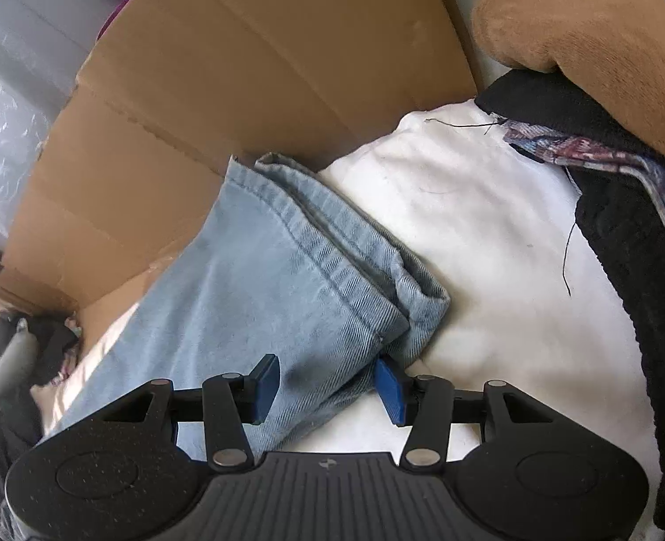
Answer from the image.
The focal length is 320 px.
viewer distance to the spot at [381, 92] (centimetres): 21.0
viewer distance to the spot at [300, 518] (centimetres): 4.1
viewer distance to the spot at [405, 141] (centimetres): 21.3
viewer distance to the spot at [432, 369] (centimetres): 15.3
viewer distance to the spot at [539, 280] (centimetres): 14.3
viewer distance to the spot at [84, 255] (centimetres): 38.8
